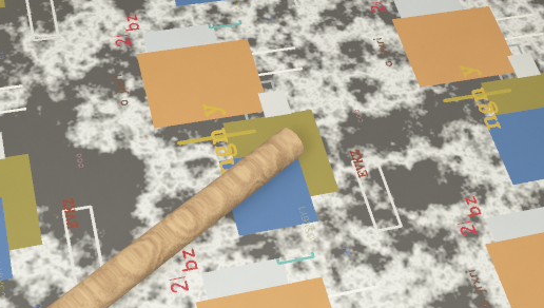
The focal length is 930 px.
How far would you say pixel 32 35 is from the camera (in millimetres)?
751

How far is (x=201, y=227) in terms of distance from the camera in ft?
2.144

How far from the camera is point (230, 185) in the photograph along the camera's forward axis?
66.6 centimetres

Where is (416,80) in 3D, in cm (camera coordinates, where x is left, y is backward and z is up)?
(-12.0, -76.8, 6.0)

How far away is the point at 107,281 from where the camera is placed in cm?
61.6

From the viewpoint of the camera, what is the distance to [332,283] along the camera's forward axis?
661mm

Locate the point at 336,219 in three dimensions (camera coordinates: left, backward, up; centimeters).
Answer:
(-4.8, -68.9, -4.9)

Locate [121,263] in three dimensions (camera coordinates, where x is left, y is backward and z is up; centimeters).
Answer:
(10.1, -62.4, -7.3)

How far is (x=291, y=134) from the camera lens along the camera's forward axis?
0.695 metres

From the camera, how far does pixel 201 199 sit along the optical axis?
25.87 inches

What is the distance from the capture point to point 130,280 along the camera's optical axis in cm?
62.4

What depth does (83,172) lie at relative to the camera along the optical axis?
688 mm
